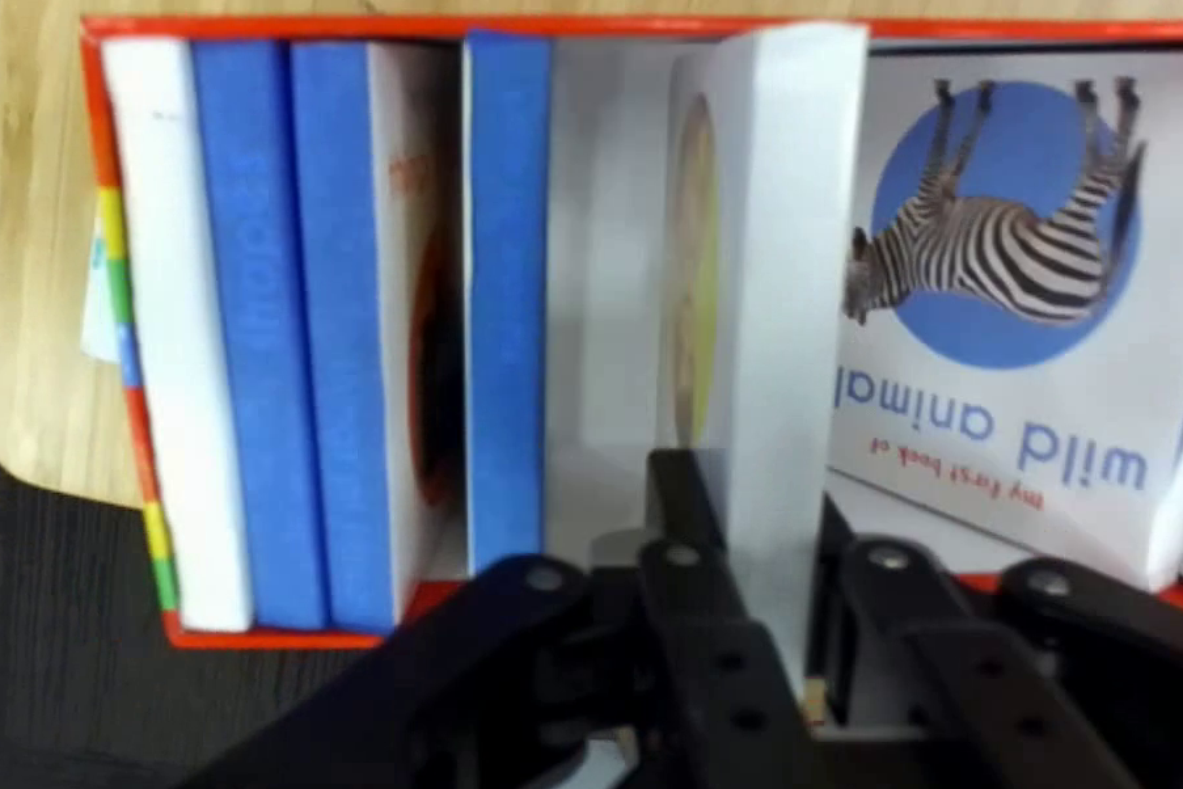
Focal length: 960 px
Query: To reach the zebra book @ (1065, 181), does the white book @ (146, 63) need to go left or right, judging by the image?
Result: right
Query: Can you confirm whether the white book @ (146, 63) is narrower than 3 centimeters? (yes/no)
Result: yes
